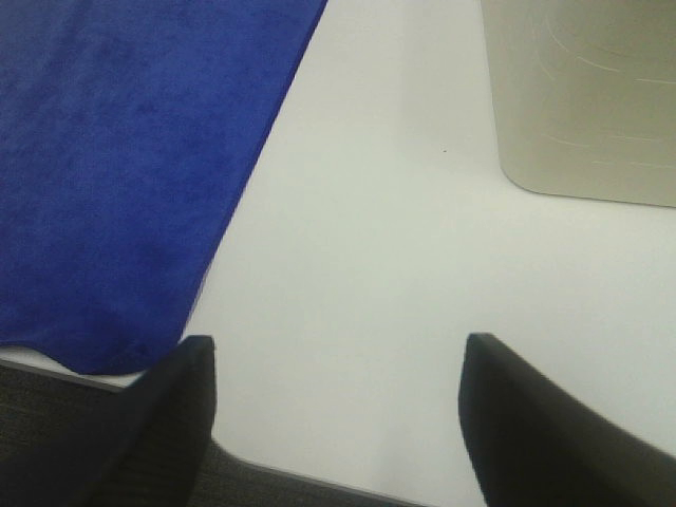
> So how far away from us is pixel (81, 304) in this picture (cm)? No need to be exact. Tell me briefly.
About 35 cm.
> So how far away from us is pixel (397, 26) in this picture (cm)? No need to be exact. Tell me briefly.
About 51 cm.
> So how far away from us is pixel (296, 431) in this picture (cm)? No need to be exact. Tell me briefly.
About 31 cm.
> So how far away from us is pixel (89, 204) in this picture (cm)? No need to be exact. Tell me briefly.
About 39 cm.
